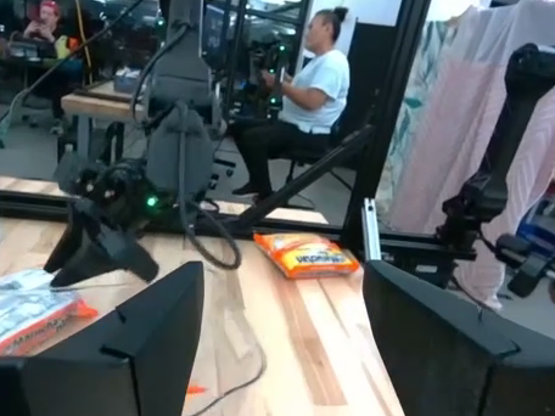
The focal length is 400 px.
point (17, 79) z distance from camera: 3.228 m.
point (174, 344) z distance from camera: 0.076 m.
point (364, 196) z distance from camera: 0.770 m.
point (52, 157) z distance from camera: 3.205 m.
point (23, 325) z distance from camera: 0.376 m.
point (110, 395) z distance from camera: 0.050 m.
